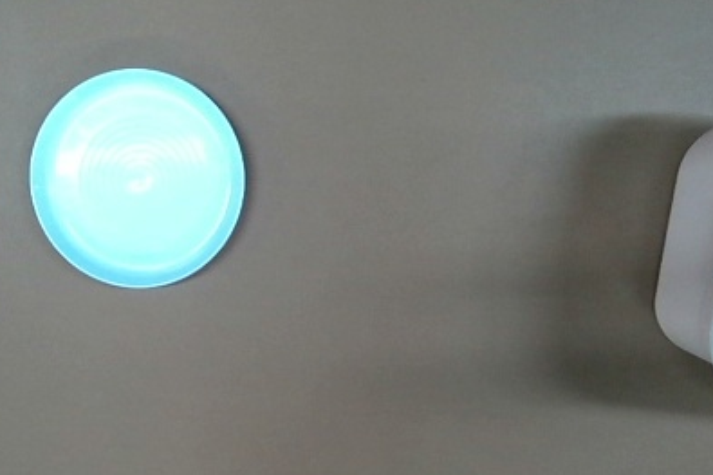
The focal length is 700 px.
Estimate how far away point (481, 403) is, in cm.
63.6
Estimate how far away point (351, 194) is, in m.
0.613
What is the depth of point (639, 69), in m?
0.591
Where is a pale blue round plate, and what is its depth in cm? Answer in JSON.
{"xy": [136, 167], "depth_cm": 60.6}
